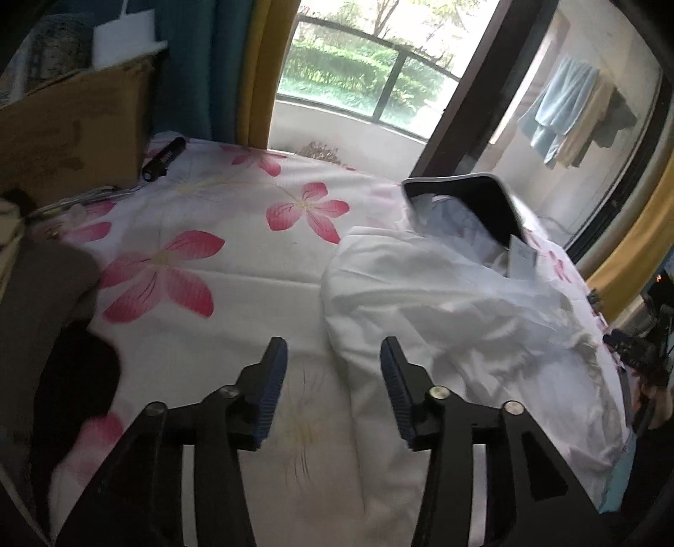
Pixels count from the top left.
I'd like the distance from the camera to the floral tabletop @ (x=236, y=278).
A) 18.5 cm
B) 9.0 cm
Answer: A
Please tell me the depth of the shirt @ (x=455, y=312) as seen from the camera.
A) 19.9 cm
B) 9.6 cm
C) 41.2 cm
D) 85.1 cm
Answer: A
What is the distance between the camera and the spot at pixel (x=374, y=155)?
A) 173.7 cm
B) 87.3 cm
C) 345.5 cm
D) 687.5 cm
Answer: A
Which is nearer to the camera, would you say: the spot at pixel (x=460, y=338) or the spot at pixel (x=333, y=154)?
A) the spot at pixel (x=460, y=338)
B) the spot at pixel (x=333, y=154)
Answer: A
